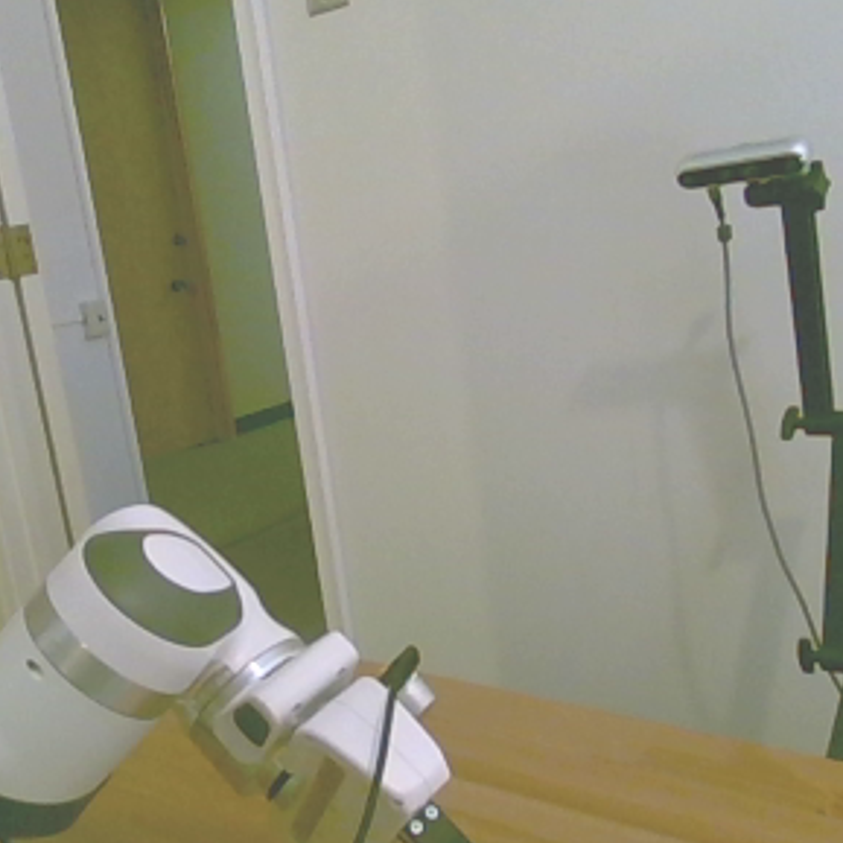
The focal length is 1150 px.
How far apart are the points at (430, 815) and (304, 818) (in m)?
0.114
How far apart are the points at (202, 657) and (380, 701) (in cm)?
9.5
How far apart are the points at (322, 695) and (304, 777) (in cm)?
6.7
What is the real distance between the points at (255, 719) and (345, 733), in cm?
5.8
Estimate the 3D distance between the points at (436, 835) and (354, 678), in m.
0.091
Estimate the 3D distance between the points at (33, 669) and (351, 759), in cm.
16.5
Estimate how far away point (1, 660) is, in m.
0.586
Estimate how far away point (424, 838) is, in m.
0.592
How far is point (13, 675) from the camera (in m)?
0.579
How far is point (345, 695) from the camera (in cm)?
59.3
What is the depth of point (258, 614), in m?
0.674
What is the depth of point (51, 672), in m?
0.571
